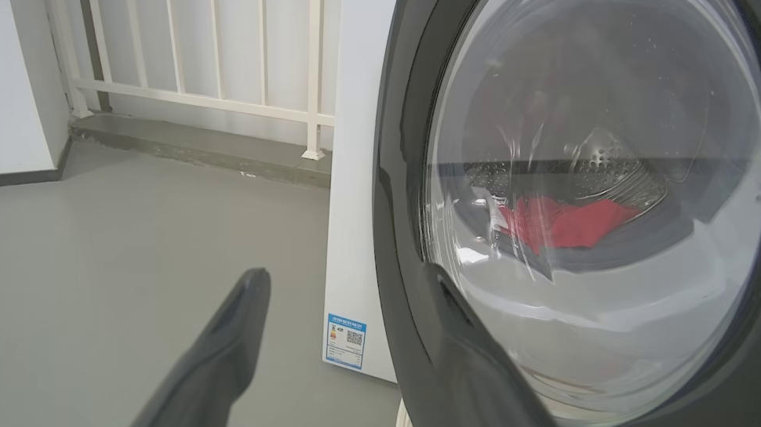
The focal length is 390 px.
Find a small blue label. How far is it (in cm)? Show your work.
Position in the image: (344, 338)
Endpoints: (326, 339), (364, 344)
Size in the image = √((364 − 326)² + (344 − 339)²) = 38 px
Physical size ≈ 6.3 cm
Depth = focal length × physical size ÷ size in the image = 390 × 6.3 ÷ 38 = 64.7 cm
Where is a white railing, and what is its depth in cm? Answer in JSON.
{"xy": [215, 38], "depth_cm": 112.9}
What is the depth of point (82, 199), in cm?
106.8
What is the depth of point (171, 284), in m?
0.799
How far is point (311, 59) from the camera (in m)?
1.069
